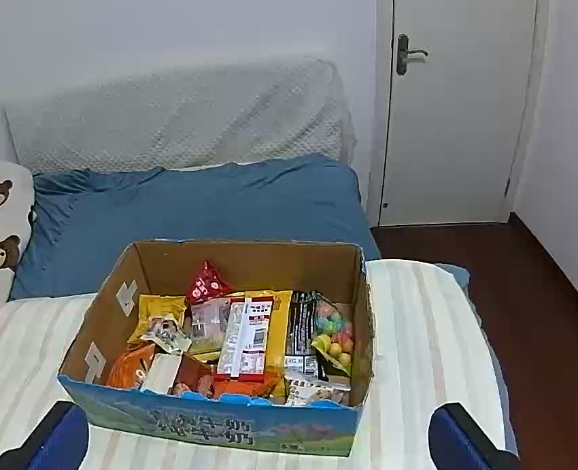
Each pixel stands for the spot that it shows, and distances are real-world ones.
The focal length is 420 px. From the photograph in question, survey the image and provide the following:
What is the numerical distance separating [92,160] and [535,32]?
2.495m

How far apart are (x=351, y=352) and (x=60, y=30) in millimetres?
2069

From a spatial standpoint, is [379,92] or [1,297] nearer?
[1,297]

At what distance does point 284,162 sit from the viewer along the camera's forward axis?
217.5 centimetres

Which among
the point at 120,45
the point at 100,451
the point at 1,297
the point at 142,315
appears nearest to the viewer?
the point at 100,451

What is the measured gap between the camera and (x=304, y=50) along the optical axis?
186.3 centimetres

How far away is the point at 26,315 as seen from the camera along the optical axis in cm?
67.7

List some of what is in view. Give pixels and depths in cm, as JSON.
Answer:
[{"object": "cardboard box", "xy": [151, 266], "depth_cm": 69.1}]

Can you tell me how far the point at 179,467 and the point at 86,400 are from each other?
15.2 cm

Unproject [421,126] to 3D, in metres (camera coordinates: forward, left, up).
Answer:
(2.048, -0.686, 0.570)

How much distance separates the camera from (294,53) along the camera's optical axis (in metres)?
1.871

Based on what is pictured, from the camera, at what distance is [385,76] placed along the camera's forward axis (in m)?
1.923

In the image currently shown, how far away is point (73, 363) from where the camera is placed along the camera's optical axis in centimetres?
49.1

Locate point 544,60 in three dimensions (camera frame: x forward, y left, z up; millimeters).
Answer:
(1772, -1341, 951)

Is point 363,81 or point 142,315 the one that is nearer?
point 142,315

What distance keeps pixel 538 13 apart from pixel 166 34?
1.848m

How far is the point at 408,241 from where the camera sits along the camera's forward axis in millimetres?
2205

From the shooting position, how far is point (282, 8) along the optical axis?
1739 mm
